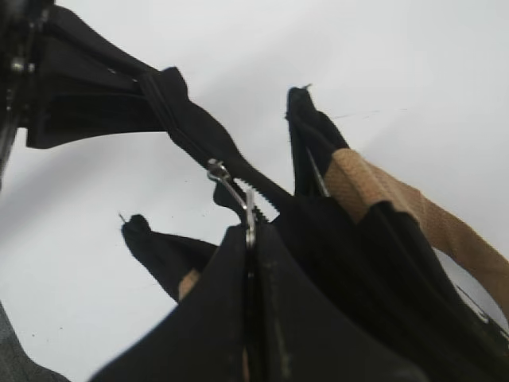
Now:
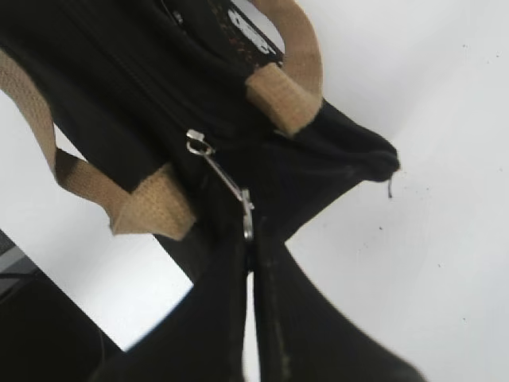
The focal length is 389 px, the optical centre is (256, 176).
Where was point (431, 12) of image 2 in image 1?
out of view
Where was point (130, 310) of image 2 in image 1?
out of view
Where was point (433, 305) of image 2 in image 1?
out of view
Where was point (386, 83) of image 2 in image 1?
out of view
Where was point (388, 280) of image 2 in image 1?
out of view
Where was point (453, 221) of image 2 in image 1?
out of view
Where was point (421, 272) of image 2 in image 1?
out of view
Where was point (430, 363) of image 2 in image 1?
out of view
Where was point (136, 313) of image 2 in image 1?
out of view
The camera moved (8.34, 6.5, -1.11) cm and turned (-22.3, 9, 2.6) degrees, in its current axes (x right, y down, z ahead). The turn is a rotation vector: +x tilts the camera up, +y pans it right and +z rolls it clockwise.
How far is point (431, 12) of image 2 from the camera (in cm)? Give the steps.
Same point in image 1: out of view, so can't triangulate
Estimated depth: about 31.4 cm
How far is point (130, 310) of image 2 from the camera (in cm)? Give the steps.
Same point in image 1: out of view, so can't triangulate
Estimated depth: about 33.1 cm
